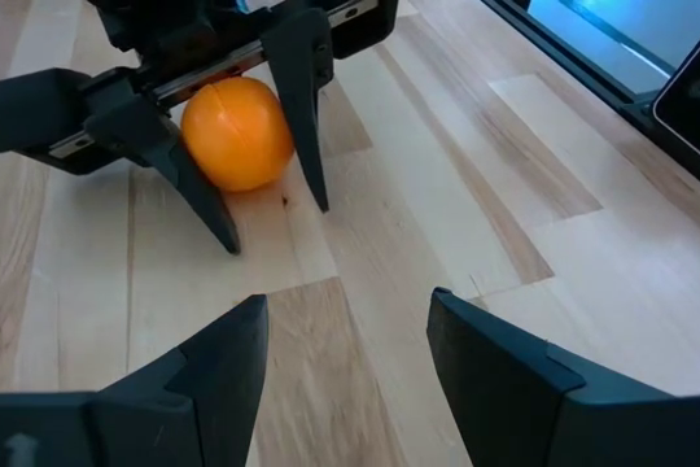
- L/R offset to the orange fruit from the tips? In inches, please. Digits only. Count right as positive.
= -1.6
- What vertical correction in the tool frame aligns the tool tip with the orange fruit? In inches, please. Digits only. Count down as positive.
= -1.6
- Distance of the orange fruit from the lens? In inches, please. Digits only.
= 6.9
